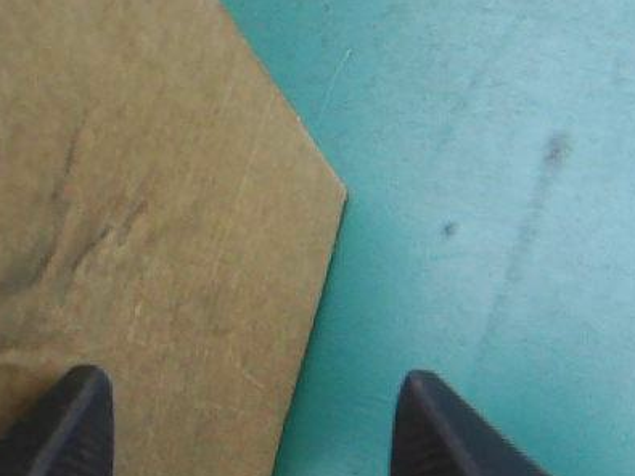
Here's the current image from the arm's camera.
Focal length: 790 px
Of point x=225, y=140 and point x=404, y=188, the one sitting further away is point x=404, y=188.
The distance from the camera to the teal-green cover at x=566, y=110 is 24.4 cm.
Point x=82, y=145 has a depth from the camera of 10.9 cm.
The scene depth at point x=632, y=87 is 24.0 cm.
